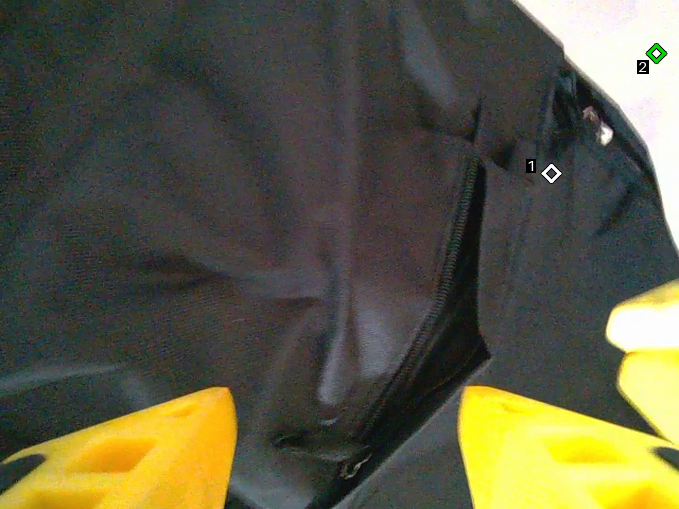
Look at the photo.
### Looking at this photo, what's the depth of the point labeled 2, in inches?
15.9

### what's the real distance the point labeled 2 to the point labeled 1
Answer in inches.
11.3

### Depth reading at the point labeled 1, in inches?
9.5

